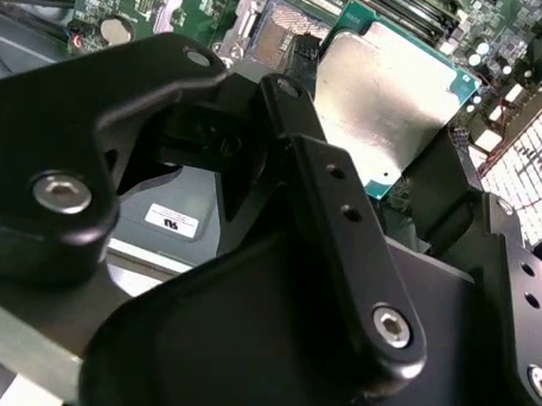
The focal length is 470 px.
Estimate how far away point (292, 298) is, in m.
0.075
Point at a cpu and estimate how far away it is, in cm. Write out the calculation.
Location: (381, 109)
Endpoints: (325, 51), (429, 142)
Size in pixels = √((429 − 325)² + (142 − 51)²) = 138 px
Real size ≈ 4.4 cm
Depth = focal length × real size ÷ size in pixels = 470 × 4.4 ÷ 138 = 15.0 cm
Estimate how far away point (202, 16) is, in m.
0.318
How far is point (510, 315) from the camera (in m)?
0.088
